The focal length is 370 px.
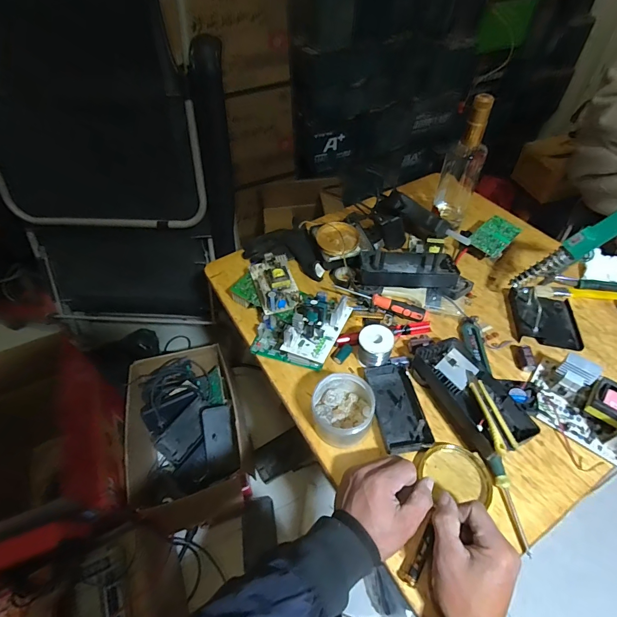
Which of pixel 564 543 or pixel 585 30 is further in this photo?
pixel 585 30

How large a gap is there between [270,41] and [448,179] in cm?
71.7

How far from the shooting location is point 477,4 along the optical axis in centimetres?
115.9

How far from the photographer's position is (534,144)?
137.5 centimetres

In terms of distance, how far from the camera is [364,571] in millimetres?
383

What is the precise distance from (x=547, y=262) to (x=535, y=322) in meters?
0.10

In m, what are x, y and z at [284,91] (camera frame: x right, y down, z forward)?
(-0.078, -0.696, 1.180)

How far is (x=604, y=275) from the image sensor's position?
0.68 m

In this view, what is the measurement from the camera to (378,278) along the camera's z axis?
641 millimetres

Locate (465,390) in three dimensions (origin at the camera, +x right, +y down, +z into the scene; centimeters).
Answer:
(22.1, 11.4, 51.6)

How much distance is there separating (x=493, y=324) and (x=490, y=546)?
36.5 centimetres

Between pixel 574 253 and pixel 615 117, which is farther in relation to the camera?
pixel 615 117

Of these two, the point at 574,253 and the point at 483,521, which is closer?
the point at 483,521

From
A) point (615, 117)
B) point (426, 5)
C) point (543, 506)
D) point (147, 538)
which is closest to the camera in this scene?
point (543, 506)

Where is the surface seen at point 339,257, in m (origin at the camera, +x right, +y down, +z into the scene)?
(0.058, -0.096, 0.692)

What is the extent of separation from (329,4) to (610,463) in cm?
121.6

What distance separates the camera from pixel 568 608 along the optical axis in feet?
2.79

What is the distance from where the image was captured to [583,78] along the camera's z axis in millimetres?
1459

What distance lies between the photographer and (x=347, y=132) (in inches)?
49.83

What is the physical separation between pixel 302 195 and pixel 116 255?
2.183 ft

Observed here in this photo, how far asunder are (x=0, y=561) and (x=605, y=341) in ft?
3.31

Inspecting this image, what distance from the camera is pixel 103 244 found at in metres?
1.03

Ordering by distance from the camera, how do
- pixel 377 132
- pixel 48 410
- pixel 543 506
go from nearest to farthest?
pixel 543 506 < pixel 48 410 < pixel 377 132
